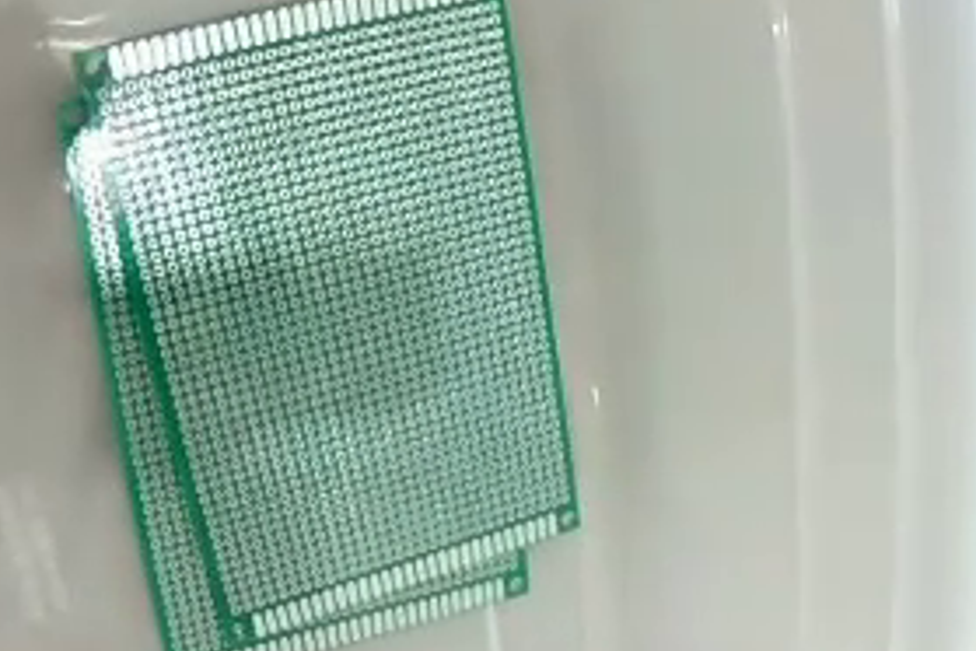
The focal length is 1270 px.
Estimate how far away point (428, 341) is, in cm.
24.7
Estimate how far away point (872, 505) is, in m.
0.199
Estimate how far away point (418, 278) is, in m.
0.242
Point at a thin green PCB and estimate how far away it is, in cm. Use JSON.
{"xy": [316, 166], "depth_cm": 22.9}
